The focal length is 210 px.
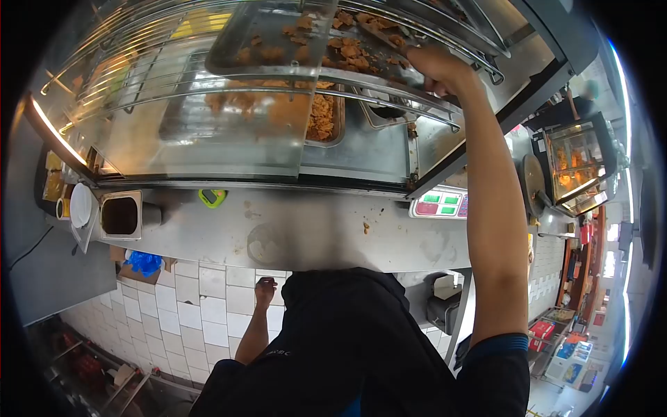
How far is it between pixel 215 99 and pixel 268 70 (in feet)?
0.875

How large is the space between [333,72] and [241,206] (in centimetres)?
40.3

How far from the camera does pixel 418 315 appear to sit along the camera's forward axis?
1.281 m

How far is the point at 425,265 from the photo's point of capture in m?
0.609

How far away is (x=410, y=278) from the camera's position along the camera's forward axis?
1284mm

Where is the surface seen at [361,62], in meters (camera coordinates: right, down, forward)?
(0.047, -0.225, 0.255)

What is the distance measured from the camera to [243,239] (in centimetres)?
50.6

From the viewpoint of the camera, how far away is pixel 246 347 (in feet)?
1.388

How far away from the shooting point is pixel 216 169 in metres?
0.368

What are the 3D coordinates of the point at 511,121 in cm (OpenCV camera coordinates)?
(25.1, -12.9, 19.3)

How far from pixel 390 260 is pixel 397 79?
0.469m

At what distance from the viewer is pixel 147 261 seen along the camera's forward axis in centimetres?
80.3

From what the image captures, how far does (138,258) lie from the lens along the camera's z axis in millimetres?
757

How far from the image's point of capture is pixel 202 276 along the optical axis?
3.717 ft

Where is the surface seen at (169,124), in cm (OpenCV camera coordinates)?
(-34.3, -19.6, 33.2)

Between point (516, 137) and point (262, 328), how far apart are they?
1.427 metres
